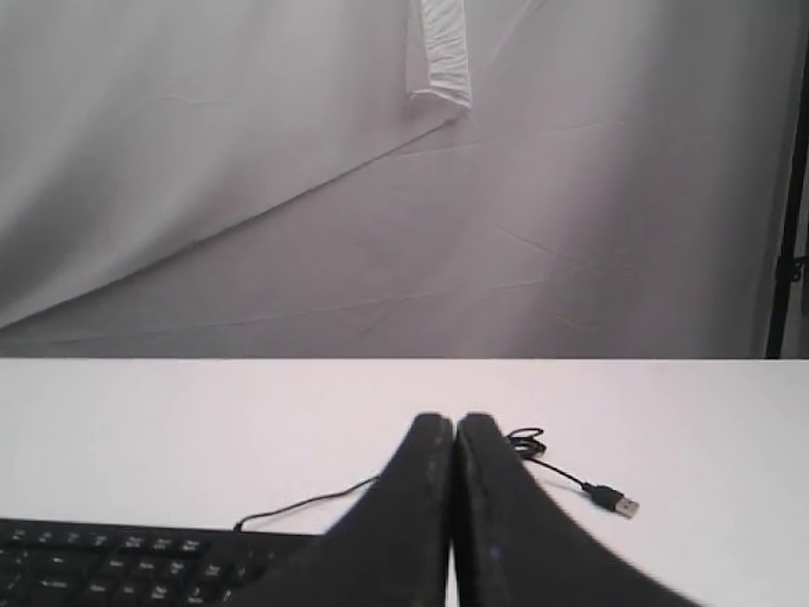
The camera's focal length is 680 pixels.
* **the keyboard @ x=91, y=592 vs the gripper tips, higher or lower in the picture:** lower
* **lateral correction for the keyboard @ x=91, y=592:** left
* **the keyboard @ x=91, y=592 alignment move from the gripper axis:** 20 centimeters left, 22 centimeters down
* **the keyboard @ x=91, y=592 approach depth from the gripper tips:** 22 centimeters
